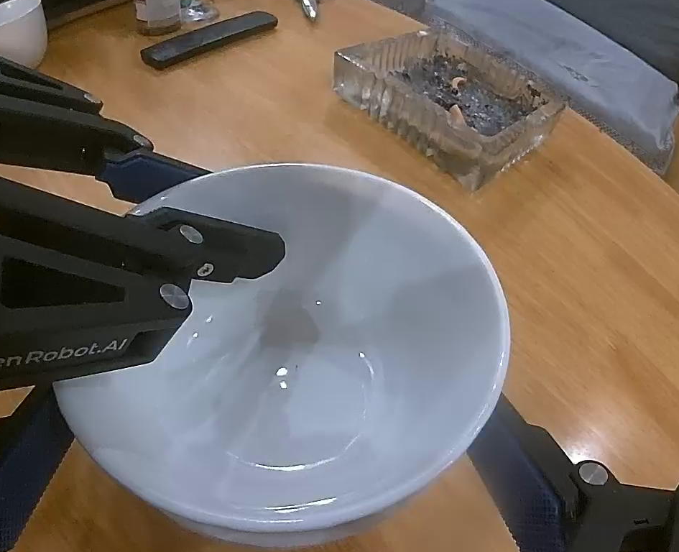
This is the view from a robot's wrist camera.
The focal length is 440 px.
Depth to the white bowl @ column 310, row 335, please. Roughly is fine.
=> 0.15 meters.
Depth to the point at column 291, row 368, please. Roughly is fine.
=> 0.14 meters.
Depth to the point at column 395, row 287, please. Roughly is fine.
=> 0.14 meters.
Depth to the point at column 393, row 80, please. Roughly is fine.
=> 0.30 meters.
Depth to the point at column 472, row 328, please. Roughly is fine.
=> 0.12 meters.
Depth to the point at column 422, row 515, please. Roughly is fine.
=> 0.17 meters.
